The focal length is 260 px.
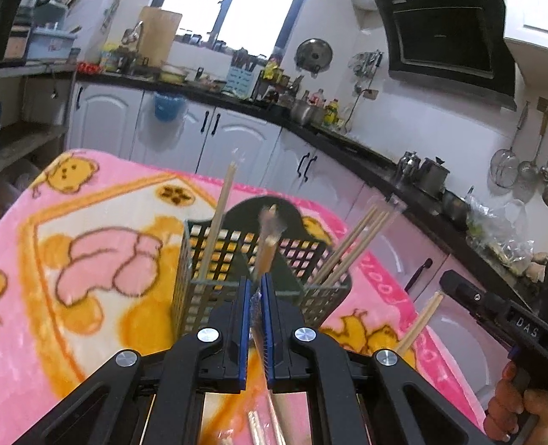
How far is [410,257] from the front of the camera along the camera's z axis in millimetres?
610

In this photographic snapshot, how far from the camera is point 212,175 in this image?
151.7 cm

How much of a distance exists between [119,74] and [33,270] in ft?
4.40

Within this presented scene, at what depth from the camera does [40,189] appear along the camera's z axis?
343mm

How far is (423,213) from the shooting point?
0.57 meters

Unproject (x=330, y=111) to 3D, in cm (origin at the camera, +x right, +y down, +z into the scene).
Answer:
(42.5, -80.2, 175.1)

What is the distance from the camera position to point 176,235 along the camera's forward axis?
417 mm

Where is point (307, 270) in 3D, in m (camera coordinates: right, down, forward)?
(0.043, 0.062, 0.333)

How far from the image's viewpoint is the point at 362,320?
377 millimetres

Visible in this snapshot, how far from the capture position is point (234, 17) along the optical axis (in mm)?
1555

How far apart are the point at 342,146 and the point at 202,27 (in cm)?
148.0

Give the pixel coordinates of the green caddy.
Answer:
(209, 276)

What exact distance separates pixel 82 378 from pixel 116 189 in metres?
0.40

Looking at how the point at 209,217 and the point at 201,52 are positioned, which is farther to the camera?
the point at 201,52

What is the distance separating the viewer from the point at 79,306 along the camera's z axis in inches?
8.75

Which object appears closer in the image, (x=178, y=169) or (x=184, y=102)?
(x=184, y=102)

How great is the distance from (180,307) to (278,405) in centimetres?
14.3

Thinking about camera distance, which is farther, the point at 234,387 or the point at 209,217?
the point at 209,217
